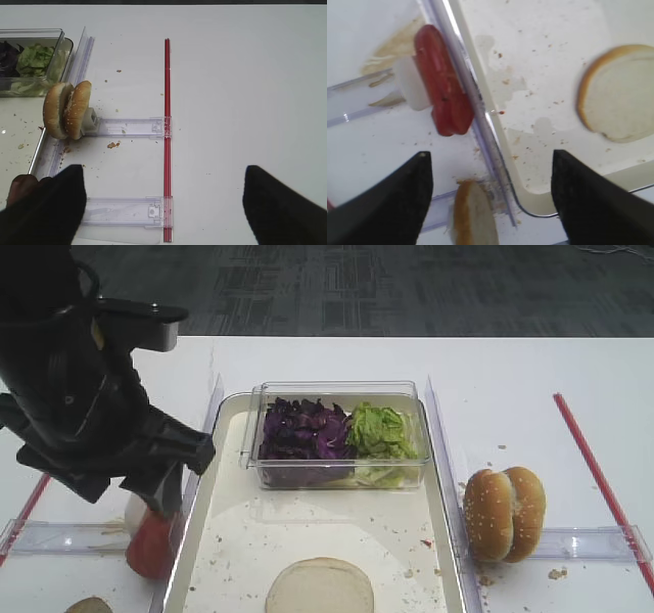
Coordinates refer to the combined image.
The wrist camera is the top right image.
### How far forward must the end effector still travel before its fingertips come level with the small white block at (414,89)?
7.6 cm

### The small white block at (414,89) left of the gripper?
yes

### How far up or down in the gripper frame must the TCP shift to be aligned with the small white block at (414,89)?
1.7 cm up

